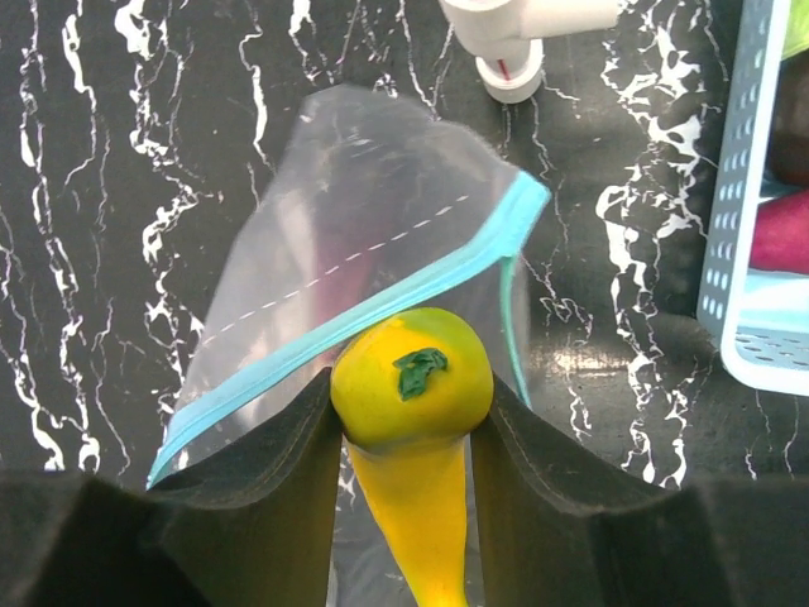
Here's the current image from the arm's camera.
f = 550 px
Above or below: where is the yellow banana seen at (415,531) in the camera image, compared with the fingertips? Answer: The yellow banana seen at (415,531) appears below the fingertips in the camera image.
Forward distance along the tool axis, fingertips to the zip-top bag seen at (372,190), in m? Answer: The forward distance from the fingertips along the tool axis to the zip-top bag seen at (372,190) is 0.208 m.
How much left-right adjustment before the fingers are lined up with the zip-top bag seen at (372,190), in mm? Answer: To be in line with the zip-top bag seen at (372,190), the fingertips should slide 24 mm to the left.
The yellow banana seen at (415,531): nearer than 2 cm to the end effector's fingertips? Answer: no
